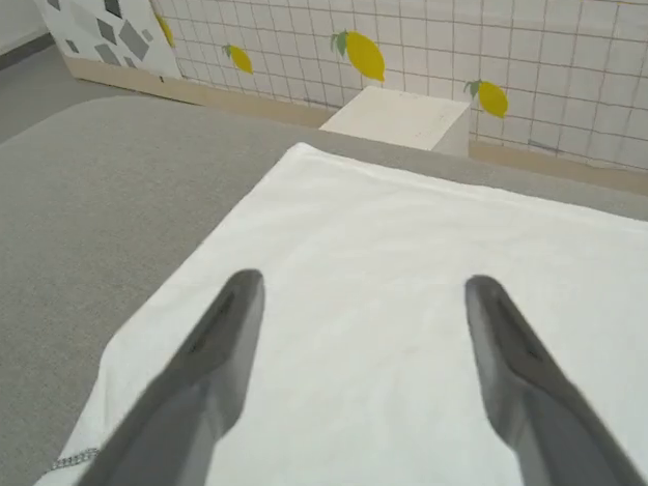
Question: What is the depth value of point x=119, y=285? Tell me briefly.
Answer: 35.2 cm from the camera.

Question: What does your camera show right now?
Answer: Your two gripper fingers are over a white piece of fabric on a grey surface, with a white block and a grid-patterned backdrop with yellow lemons behind it.

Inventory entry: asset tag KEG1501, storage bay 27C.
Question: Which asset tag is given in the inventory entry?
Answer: KEG1501

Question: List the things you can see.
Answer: White cloth, grey surface, white block, lemon-patterned grid backdrop, two gripper fingers

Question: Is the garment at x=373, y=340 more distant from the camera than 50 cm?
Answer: No

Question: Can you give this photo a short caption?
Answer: A white cloth lies spread on a grey surface in front of the open gripper.

